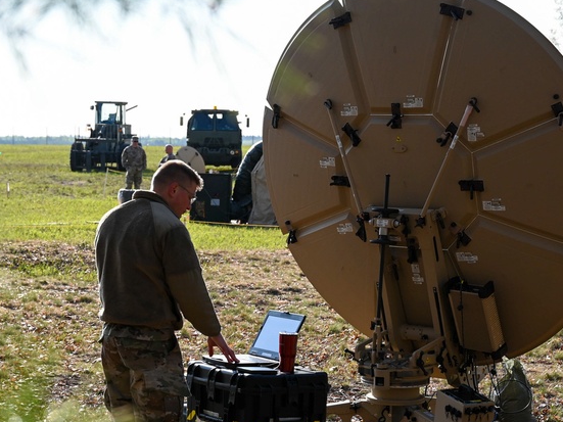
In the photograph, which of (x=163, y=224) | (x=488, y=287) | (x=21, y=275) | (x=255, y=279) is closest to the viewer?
(x=21, y=275)

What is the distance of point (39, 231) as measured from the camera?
3.21 m

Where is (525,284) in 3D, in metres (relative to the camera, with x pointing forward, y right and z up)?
(6.09, 1.54, -0.46)

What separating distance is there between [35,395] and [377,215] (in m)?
4.85

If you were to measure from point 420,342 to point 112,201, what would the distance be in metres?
13.4

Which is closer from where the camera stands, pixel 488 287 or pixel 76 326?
pixel 488 287

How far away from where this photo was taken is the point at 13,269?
103 inches

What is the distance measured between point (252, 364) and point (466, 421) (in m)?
1.50

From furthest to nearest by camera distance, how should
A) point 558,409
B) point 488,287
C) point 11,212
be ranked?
1. point 558,409
2. point 488,287
3. point 11,212

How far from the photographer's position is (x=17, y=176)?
5.84 feet

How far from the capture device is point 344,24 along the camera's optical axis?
6189 mm

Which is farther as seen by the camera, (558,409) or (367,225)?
(558,409)

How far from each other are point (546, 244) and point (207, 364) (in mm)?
2262

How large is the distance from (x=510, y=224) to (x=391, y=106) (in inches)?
42.0

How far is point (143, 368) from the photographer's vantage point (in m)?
5.09

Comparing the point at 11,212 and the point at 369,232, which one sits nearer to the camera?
the point at 11,212

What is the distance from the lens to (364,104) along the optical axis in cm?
637

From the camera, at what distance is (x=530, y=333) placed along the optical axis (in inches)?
243

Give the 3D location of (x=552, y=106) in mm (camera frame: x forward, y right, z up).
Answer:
(5620, 1587, 612)

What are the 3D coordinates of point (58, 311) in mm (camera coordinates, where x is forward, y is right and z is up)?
(9108, -2113, -949)

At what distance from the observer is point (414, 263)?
20.7 ft

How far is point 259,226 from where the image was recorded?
2185 centimetres

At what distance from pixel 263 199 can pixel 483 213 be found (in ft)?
52.2
